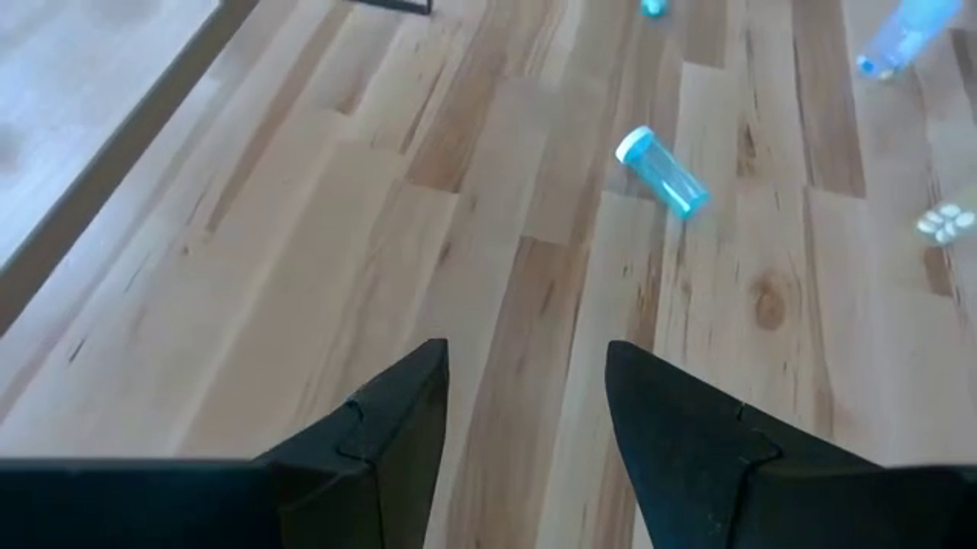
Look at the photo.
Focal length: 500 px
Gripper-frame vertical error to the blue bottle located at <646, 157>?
Up by 0.8 in

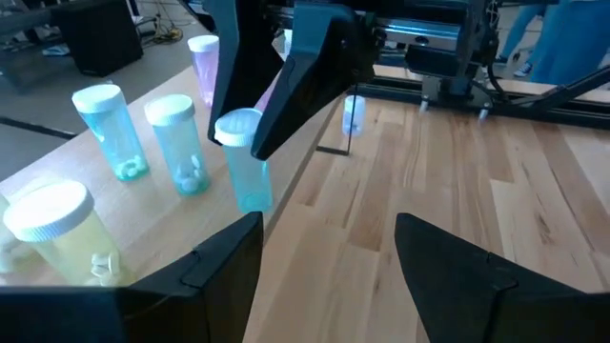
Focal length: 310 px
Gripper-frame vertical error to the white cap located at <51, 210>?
Up by 0.2 in

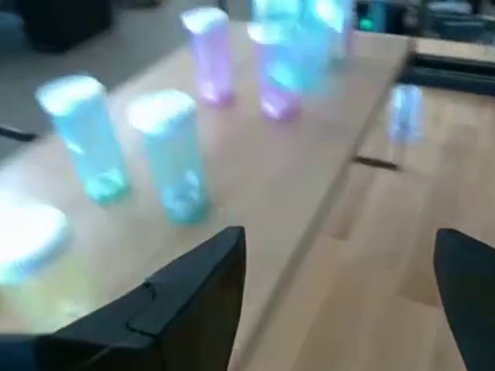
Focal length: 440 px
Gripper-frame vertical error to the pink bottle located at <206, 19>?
Up by 2.0 in

